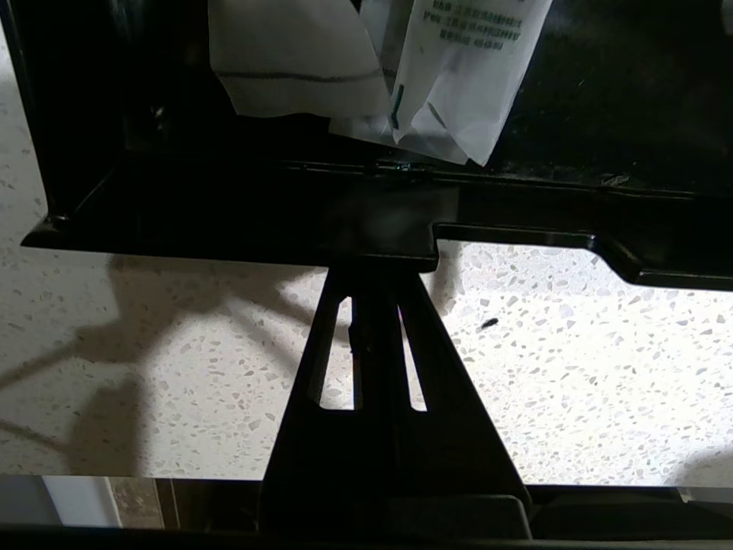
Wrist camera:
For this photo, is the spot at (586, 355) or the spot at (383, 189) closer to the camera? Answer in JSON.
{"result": "spot at (383, 189)"}

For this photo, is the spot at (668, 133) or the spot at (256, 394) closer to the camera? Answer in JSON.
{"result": "spot at (668, 133)"}

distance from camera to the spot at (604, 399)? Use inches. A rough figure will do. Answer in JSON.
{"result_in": 9}

